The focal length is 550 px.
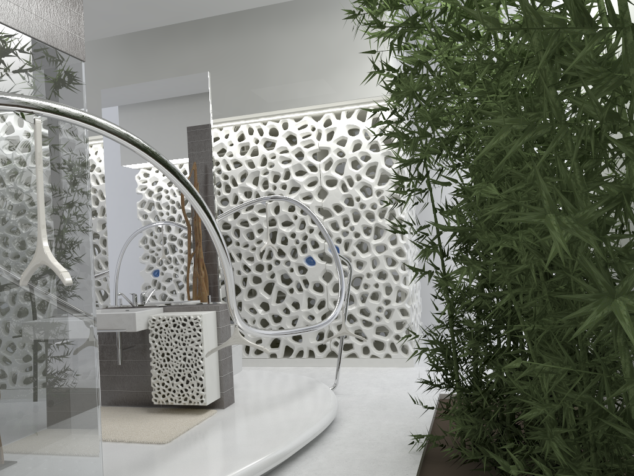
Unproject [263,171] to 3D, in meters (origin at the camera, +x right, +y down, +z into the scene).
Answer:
(-0.68, -0.85, 7.01)

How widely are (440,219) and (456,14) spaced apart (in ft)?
20.0

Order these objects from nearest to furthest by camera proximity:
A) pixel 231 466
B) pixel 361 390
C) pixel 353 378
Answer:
pixel 231 466 < pixel 361 390 < pixel 353 378

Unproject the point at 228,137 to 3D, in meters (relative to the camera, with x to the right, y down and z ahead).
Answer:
(-1.26, -1.43, 7.79)

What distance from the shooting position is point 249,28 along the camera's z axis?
6.64 m

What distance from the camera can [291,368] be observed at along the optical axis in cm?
675

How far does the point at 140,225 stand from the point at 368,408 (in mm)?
2590

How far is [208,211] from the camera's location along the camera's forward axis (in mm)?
2630

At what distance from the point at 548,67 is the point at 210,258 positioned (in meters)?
3.71

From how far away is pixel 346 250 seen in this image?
7866mm

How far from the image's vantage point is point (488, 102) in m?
2.31

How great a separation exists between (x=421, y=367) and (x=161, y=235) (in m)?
3.35

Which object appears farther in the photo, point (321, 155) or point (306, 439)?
point (321, 155)

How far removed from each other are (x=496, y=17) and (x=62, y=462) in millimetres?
2976

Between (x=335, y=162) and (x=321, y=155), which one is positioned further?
(x=321, y=155)

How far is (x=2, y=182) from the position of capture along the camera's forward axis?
2.55 m

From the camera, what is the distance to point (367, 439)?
4.03 meters

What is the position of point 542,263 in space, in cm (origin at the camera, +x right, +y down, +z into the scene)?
(58, 6, 142)

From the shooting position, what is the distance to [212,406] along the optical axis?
4.54 metres

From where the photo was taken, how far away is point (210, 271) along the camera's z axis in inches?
185

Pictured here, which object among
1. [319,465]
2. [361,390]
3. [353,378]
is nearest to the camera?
[319,465]

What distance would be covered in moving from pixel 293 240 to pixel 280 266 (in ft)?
1.22

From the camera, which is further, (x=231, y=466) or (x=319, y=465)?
(x=319, y=465)
